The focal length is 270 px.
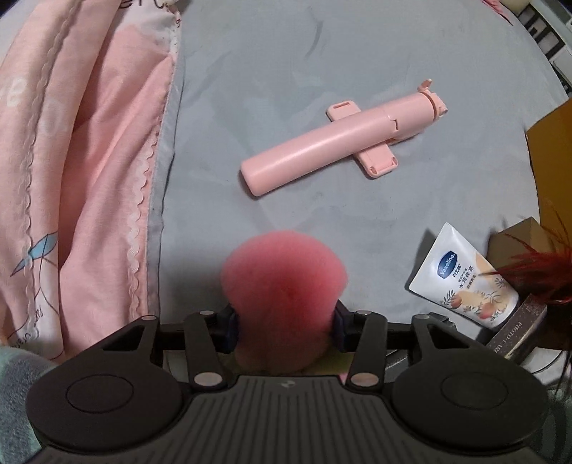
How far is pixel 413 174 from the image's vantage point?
0.240 metres

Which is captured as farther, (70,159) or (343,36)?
(343,36)

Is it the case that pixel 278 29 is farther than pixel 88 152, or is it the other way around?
pixel 278 29

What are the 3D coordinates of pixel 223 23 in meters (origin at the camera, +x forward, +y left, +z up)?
(0.254, 0.085, 0.283)

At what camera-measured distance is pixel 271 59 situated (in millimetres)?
247

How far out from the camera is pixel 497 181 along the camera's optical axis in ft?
0.850

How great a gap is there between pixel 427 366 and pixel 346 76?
0.966 feet

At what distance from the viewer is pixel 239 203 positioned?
21.3cm

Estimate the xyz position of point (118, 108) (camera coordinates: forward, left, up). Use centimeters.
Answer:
(16.7, 14.0, 10.9)

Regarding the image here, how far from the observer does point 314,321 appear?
125mm

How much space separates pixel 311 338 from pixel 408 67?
348 millimetres

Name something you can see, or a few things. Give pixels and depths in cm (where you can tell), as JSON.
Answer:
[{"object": "pink fluffy ball", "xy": [282, 275]}, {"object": "grey bedsheet", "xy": [286, 71], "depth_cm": 24.6}, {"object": "pink selfie stick", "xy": [322, 150], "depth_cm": 20.1}]

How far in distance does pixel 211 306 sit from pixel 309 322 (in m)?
0.098

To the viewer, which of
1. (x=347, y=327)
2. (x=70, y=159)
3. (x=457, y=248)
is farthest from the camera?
(x=457, y=248)

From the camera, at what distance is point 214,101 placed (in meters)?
0.228

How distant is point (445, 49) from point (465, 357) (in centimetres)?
48.1

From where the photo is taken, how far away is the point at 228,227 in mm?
208

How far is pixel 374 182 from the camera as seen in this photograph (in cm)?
23.2
